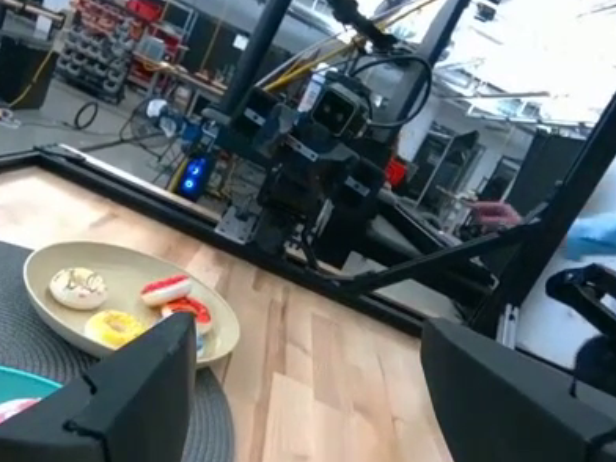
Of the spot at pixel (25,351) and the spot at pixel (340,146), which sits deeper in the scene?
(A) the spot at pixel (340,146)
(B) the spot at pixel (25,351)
A

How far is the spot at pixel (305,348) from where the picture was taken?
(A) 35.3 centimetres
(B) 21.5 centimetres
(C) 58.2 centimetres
C

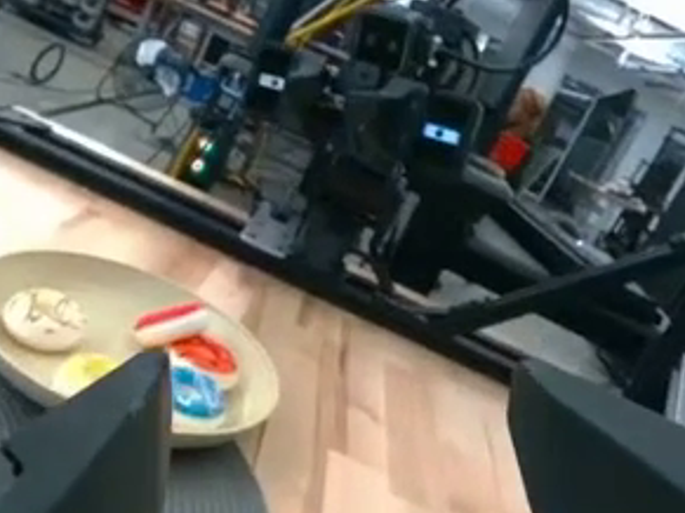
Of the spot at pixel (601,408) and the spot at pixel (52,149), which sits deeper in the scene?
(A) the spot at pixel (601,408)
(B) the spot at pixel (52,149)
B

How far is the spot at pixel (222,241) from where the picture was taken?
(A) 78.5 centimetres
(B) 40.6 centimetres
A

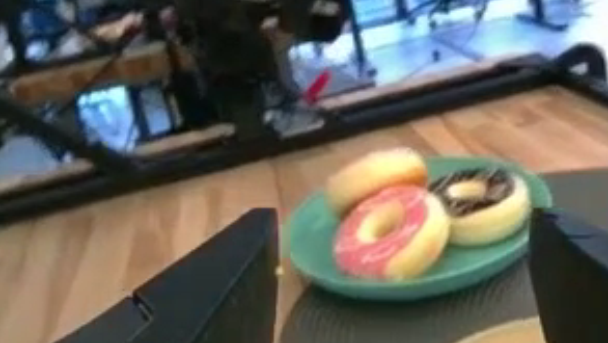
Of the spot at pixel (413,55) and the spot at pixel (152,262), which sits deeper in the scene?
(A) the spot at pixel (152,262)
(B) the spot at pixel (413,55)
B

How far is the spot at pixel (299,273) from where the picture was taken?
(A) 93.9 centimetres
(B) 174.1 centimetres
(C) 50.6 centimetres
C

